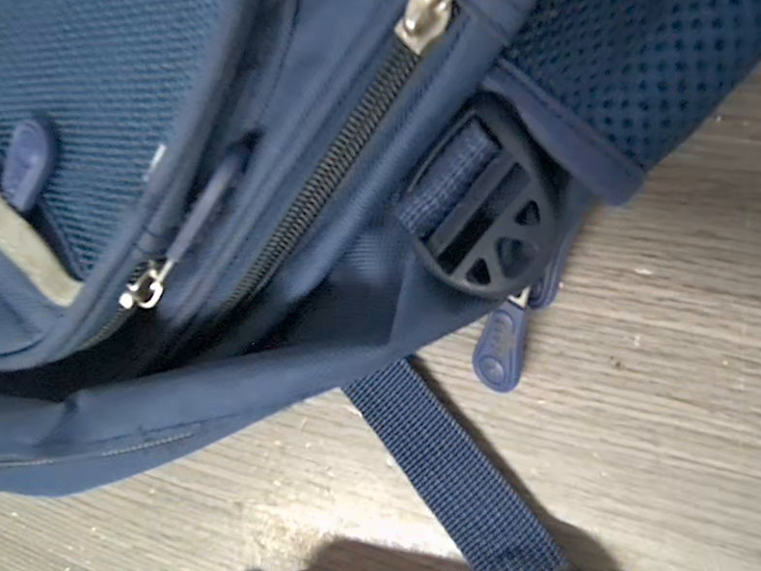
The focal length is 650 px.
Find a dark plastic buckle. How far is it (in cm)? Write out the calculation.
Pixel: (491, 244)
Edge pixels: (433, 273), (539, 149)
Size in the image = √((539 - 433)² + (273 - 149)²) = 163 px
True size ≈ 3.2 cm
Depth = focal length · true size / size in the image = 650 · 3.2 / 163 = 12.8 cm
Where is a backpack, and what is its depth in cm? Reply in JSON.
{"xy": [105, 112], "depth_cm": 14.4}
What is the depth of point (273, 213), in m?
0.145
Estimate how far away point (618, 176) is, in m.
0.124
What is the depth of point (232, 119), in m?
0.139
